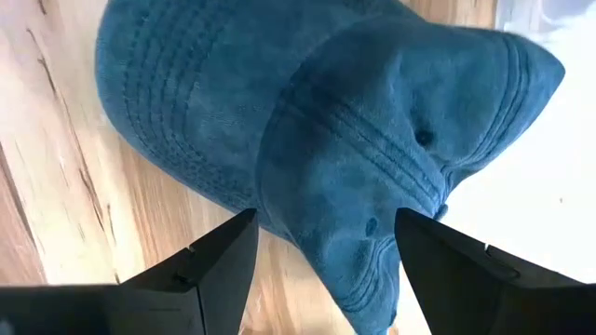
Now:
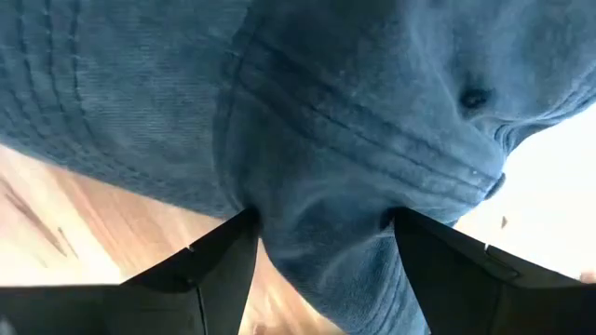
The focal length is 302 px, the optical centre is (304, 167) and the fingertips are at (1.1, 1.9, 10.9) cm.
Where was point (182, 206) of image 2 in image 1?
[216, 195]
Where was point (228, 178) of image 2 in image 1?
[265, 167]
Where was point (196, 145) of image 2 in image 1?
[249, 140]
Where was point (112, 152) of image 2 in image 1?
[191, 138]
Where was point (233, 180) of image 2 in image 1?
[268, 168]
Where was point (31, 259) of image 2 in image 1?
[73, 229]
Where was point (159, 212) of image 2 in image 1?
[192, 201]
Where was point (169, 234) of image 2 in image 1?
[194, 223]
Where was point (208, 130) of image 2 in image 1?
[261, 131]
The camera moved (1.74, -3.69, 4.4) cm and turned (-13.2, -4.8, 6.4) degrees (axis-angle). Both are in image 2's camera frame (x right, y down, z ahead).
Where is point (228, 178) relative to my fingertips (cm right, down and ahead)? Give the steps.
Same point in image 1: (265, 167)
Lens distortion: small
Without the rotation = (265, 167) rotated by (13.2, 4.8, -6.4) degrees = (286, 100)
Shift in y = 100 - 178 = -78 px
Pixels from centre = 100 - 167 = -67 px
Depth = (focal length × move down - pixels from centre × move ahead) / shift = (302 × (-3.69) - (-67) × 4.4) / (-78) = (-1114.38 - (-294.8)) / (-78) = -819.58 / (-78) = 10.5 cm
Right of the camera = (x - centre x) × depth / focal length = (228 - 304) × 10.5 / 302 = -2.6 cm
Down from the camera = (y - centre y) × depth / focal length = (178 - 167) × 10.5 / 302 = 0.4 cm
Offset = (right, down, depth) - fingertips = (-2.6, 0.4, 10.5) - (1.1, 1.9, 10.9) = (-3.7, -1.5, -0.4) cm
Would the fingertips close on that exact spot? maybe
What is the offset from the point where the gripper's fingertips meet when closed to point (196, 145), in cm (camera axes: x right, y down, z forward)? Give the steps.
Same point in image 1: (249, 140)
Lens distortion: small
Without the rotation = (249, 140) rotated by (13.2, 4.8, -6.4) degrees = (266, 73)
Shift in y = 73 - 145 = -72 px
Pixels from centre = 73 - 167 = -94 px
Depth = (focal length × move down - pixels from centre × move ahead) / shift = (302 × (-3.69) - (-94) × 4.4) / (-72) = (-1114.38 - (-413.6)) / (-72) = -700.78 / (-72) = 9.7 cm
Right of the camera = (x - centre x) × depth / focal length = (196 - 304) × 9.7 / 302 = -3.5 cm
Down from the camera = (y - centre y) × depth / focal length = (145 - 167) × 9.7 / 302 = -0.7 cm
Offset = (right, down, depth) - fingertips = (-3.5, -0.7, 9.7) - (1.1, 1.9, 10.9) = (-4.6, -2.6, -1.2) cm
Would the fingertips close on that exact spot? no
